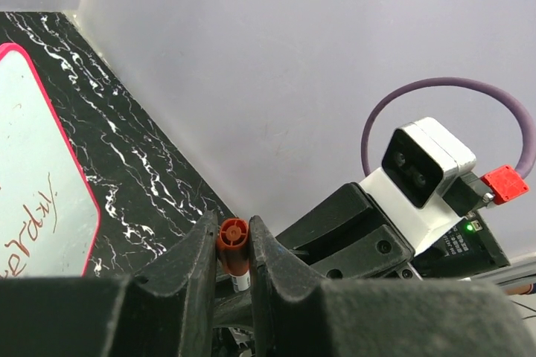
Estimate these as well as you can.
What is the distance between the camera and the small reddish-brown marker cap? A rough figure will do.
Answer: 136 mm
